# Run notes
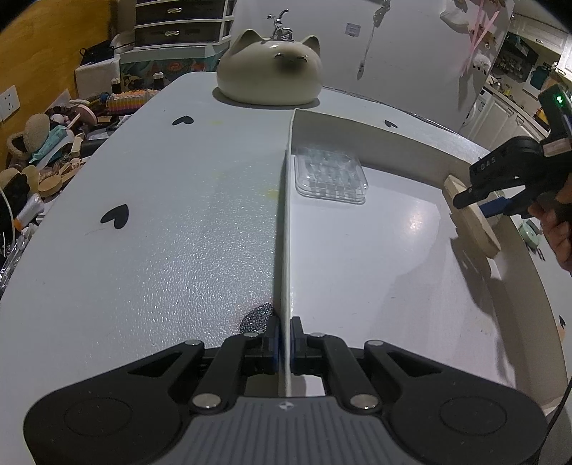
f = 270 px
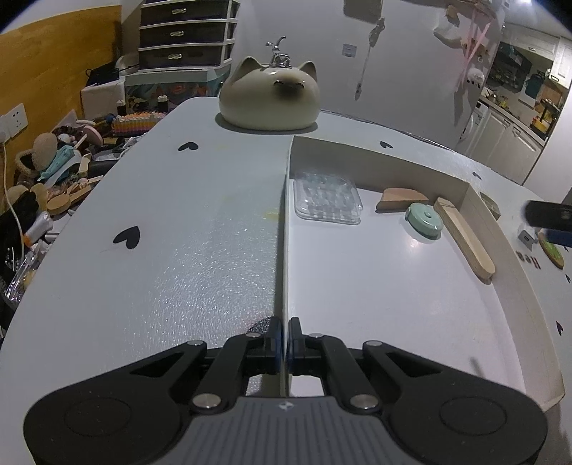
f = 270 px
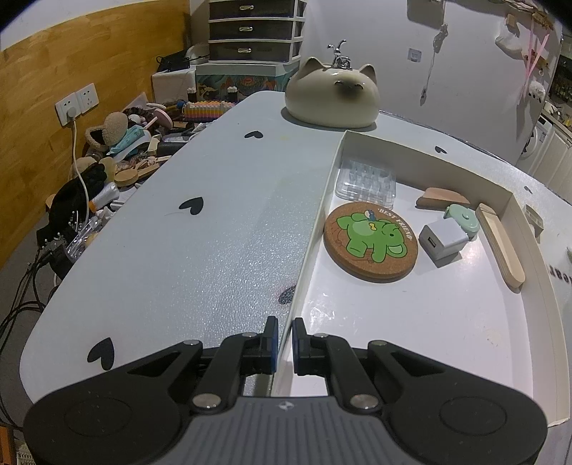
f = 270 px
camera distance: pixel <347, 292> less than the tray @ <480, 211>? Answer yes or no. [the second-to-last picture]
Yes.

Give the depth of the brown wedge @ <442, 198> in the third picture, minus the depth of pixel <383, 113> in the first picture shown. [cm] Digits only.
-14.9

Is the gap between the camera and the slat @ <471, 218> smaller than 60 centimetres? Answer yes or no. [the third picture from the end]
Yes.

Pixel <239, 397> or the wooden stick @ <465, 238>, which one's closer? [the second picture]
pixel <239, 397>

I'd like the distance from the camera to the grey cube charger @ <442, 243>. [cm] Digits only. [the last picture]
22.4

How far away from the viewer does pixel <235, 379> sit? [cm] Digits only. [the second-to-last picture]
6.9

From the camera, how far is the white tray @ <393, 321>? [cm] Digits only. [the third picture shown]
19.9

